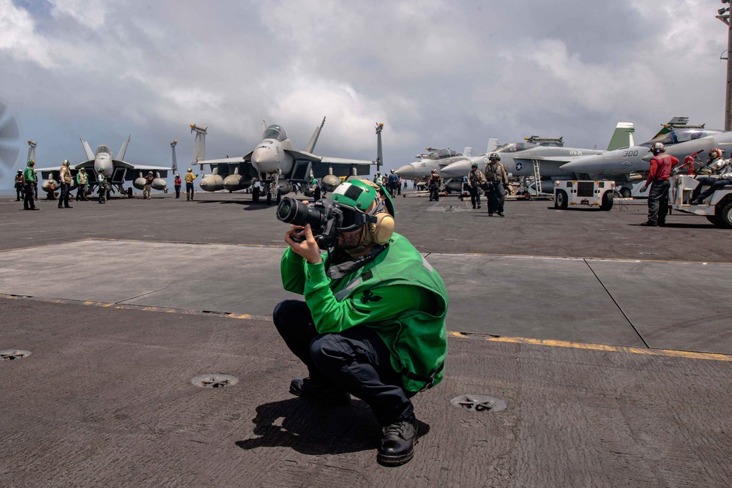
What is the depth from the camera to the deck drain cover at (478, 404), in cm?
306.4
